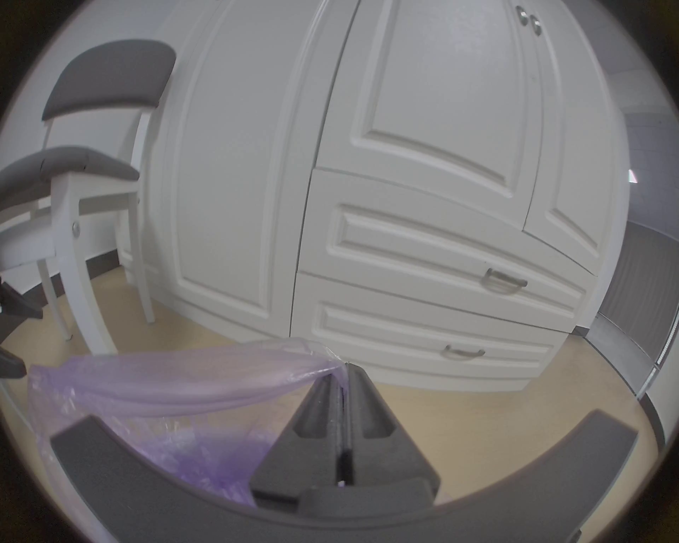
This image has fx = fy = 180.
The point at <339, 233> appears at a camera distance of 302 mm.
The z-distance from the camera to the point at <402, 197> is 267 mm.
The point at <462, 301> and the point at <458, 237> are 126 mm apart.
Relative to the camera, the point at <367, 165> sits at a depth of 259 mm.
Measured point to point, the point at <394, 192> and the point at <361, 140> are 98 mm apart.
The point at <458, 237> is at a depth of 274 mm.
